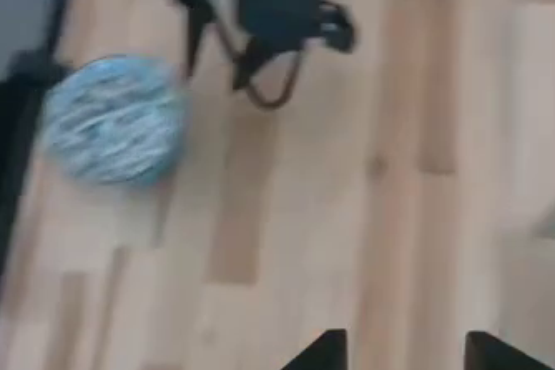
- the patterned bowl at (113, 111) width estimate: 12 cm
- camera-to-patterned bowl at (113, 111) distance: 49 cm
